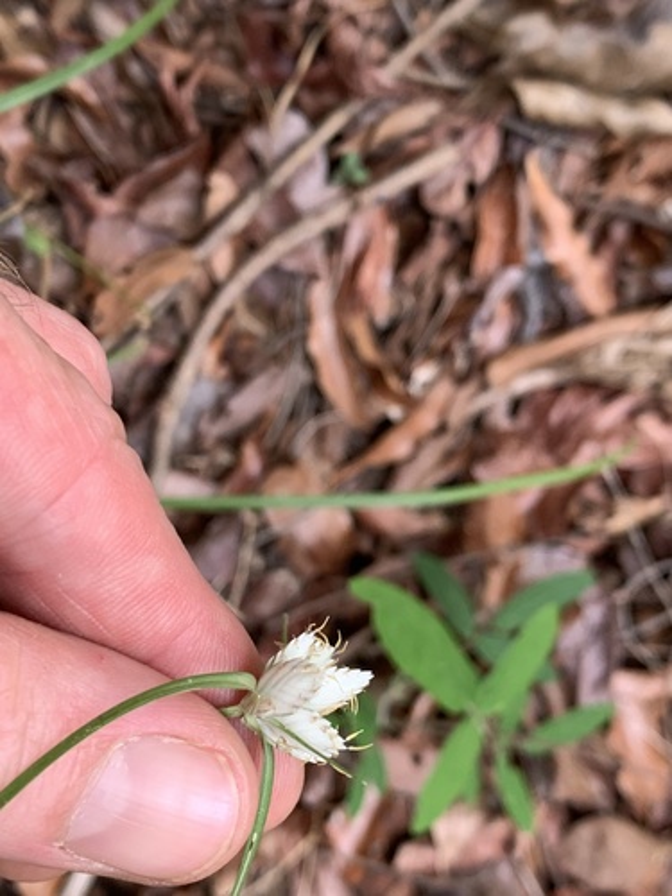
How far should the jaws open to grab the thin twig at (271, 258) in mm?
6 mm
